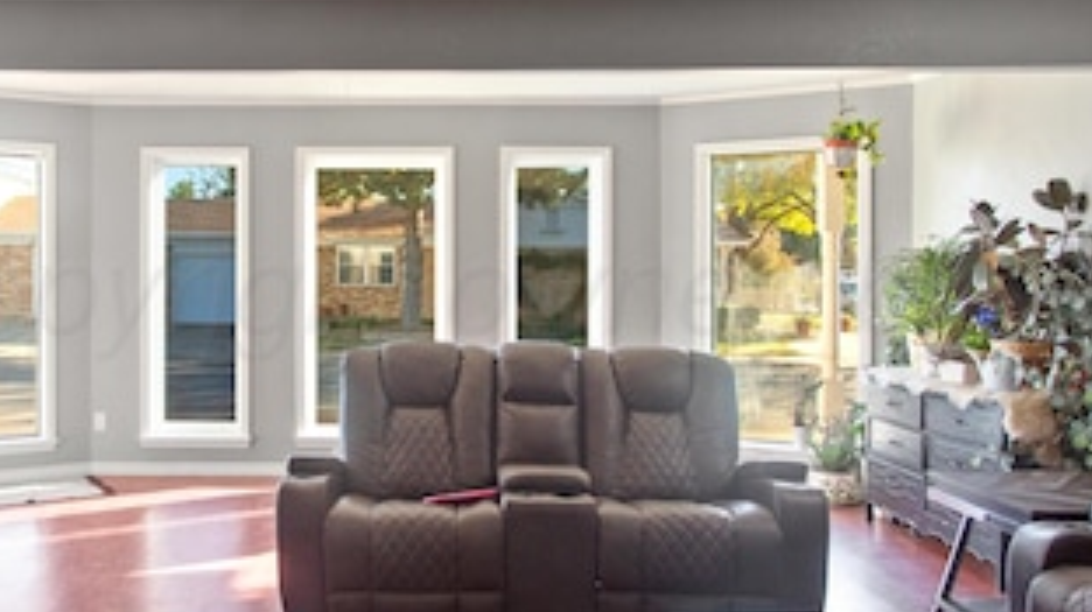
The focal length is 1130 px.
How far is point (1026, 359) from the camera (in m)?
5.023
